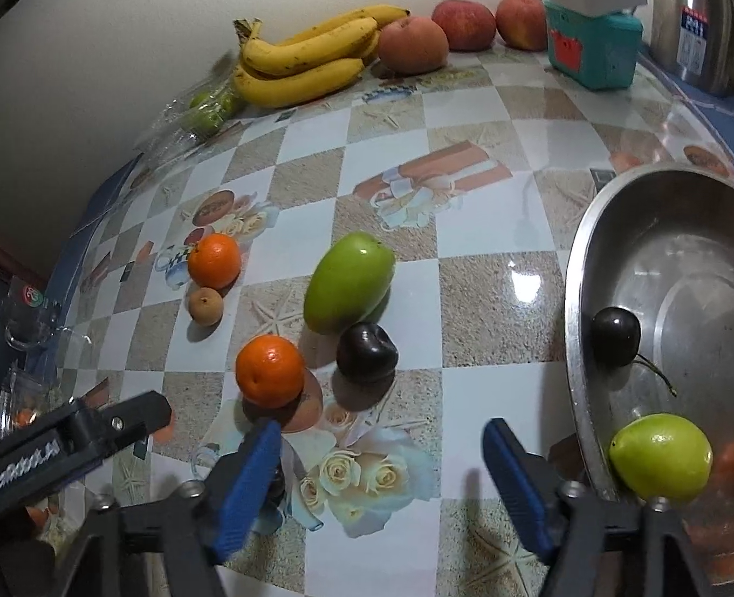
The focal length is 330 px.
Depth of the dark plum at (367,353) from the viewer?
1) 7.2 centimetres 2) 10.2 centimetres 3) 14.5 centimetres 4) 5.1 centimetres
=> 3) 14.5 centimetres
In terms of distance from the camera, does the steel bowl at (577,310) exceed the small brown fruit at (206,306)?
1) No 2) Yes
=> 1) No
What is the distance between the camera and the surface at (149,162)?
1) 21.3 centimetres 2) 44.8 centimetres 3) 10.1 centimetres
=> 2) 44.8 centimetres
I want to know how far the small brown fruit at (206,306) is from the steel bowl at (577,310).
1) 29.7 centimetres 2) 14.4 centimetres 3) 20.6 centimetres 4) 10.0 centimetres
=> 3) 20.6 centimetres
